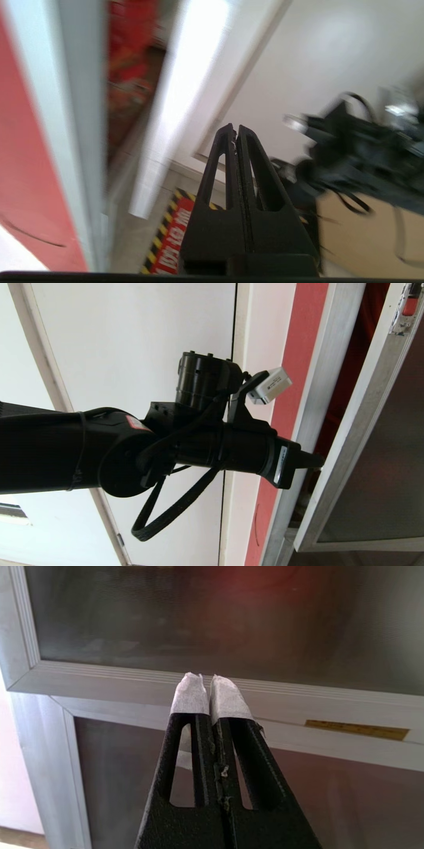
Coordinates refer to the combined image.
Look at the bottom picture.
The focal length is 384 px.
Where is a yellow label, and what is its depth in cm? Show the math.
Position in the image: (357, 729)
Edges: (304, 725), (407, 735)
Apparent span = sqrt((407 - 304)^2 + (735 - 725)^2) = 103 px
Real span: about 10.0 cm
Distance from the camera = focal length * real span / apparent span = 384 * 10.0 / 103 = 37.3 cm
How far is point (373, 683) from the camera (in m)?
0.364
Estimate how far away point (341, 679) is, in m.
0.370
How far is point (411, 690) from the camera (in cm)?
35.9
